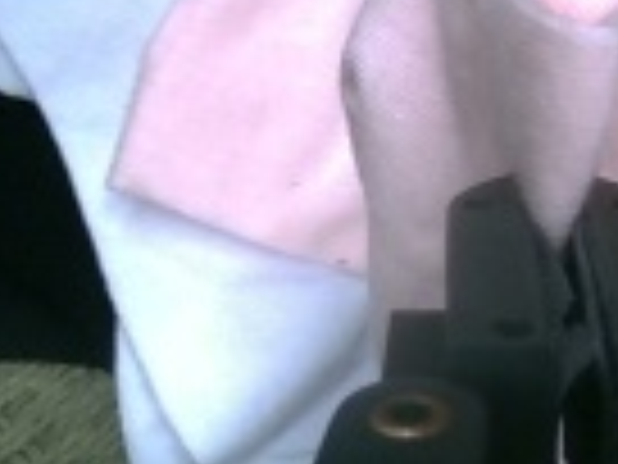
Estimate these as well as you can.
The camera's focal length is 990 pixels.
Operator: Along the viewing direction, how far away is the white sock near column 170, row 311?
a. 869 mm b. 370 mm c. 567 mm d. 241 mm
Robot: d.
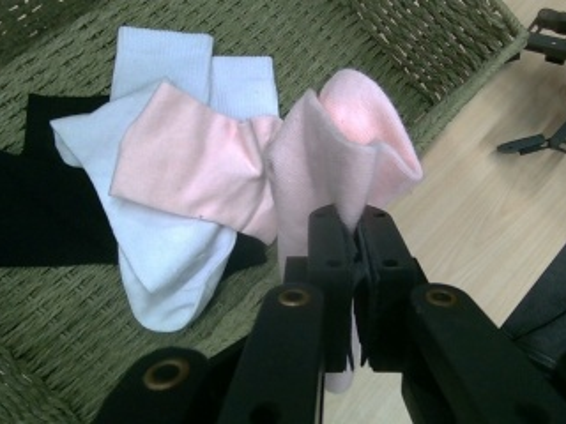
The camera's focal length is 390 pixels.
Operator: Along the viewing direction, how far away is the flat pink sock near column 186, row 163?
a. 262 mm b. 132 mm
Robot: a.
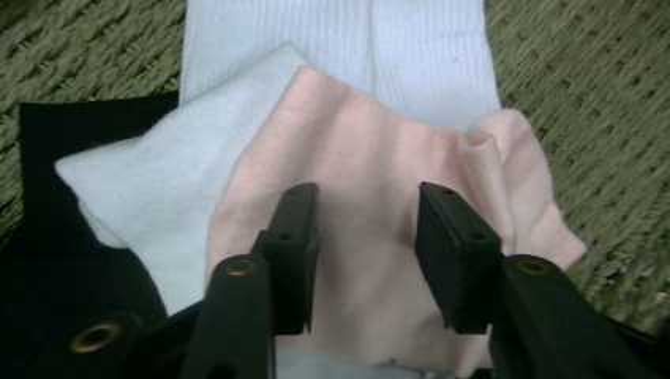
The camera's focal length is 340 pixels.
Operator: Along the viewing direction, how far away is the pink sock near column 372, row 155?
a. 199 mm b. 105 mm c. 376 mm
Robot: b.
